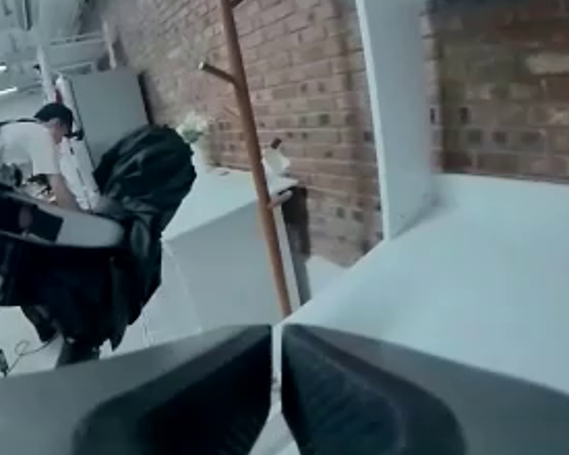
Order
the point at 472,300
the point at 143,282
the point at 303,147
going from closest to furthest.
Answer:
the point at 143,282 → the point at 472,300 → the point at 303,147

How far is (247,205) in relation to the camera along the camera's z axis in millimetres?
1106

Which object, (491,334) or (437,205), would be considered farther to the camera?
(437,205)

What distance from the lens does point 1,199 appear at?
186mm

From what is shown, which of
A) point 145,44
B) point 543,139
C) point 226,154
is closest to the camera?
point 543,139

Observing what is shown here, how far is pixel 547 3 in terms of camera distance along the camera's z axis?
0.44 metres

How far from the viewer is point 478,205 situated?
690mm

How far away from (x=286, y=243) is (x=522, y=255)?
0.90 meters

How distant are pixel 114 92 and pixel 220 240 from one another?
1.71 meters

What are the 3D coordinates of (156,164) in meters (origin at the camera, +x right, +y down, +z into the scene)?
(-0.114, -0.054, 0.260)

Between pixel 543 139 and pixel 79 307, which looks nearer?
pixel 79 307

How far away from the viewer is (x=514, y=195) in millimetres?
622

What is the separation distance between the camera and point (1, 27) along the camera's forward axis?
2763mm

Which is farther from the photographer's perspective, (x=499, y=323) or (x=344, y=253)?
(x=344, y=253)

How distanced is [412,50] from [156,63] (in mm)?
1866

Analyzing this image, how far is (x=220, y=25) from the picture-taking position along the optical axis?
1216mm

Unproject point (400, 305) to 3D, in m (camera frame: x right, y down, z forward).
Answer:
(0.185, 0.127, 0.492)

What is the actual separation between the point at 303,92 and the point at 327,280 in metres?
0.80

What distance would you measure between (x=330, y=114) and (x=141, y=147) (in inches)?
34.18

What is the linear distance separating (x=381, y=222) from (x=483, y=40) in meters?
0.65

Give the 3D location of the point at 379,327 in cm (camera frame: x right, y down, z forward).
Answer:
(14.1, 15.2, 46.0)

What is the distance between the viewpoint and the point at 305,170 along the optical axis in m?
1.23

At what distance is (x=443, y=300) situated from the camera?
0.48m
